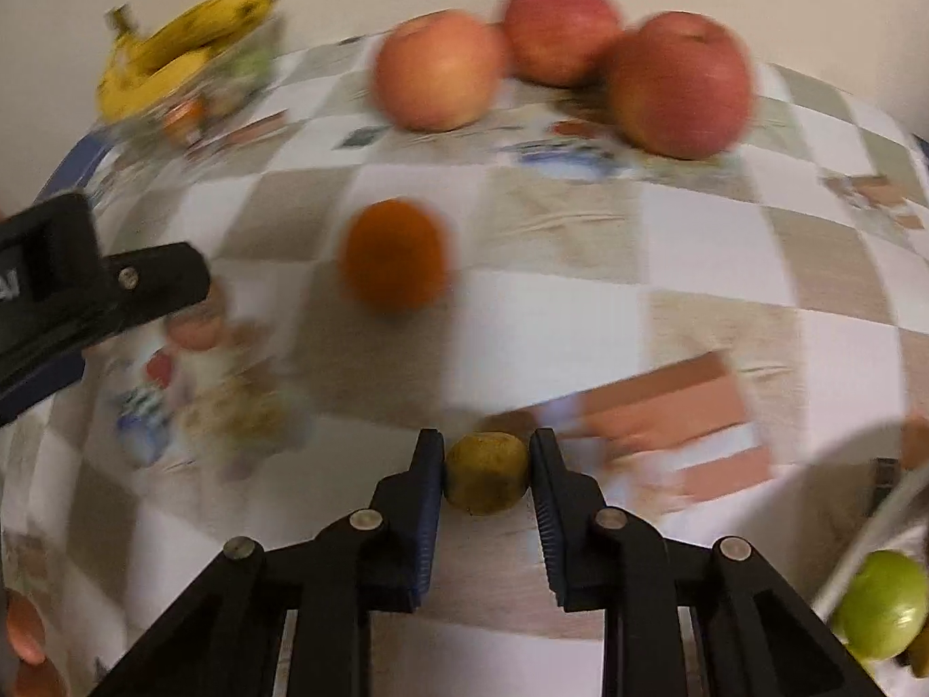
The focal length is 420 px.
(1) Let me know whether the orange at (394,267) exceeds 0.05 metres in width.
[a] Yes
[b] No
Solution: b
(2) The orange at (394,267) — depth?
[a] 0.069 metres
[b] 0.128 metres
Solution: b
(3) Please report the distance between the lens and the small yellow-green fruit at (485,463).
[a] 0.108 metres
[b] 0.027 metres
[c] 0.054 metres
Solution: a
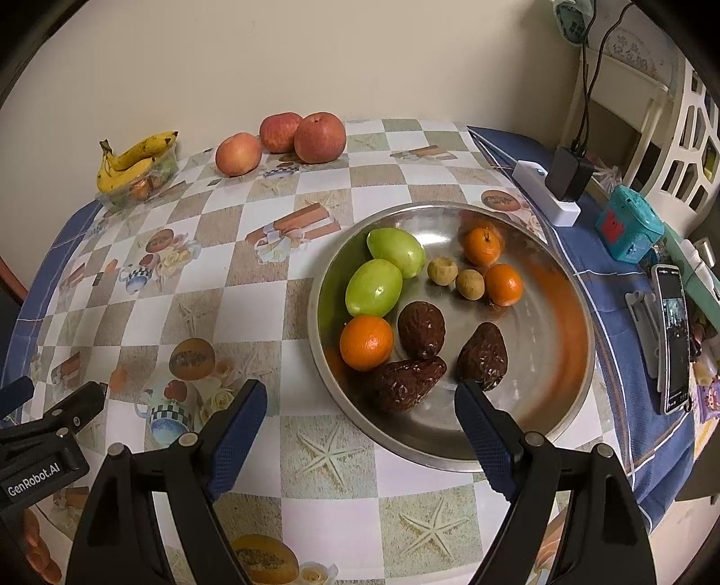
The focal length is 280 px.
(4) The metal bowl — depth?
[a] 0.207 metres
[b] 0.114 metres
Solution: a
(5) Please report the distance between the lens and the orange at (366,338).
[a] 0.182 metres
[b] 0.320 metres
Solution: a
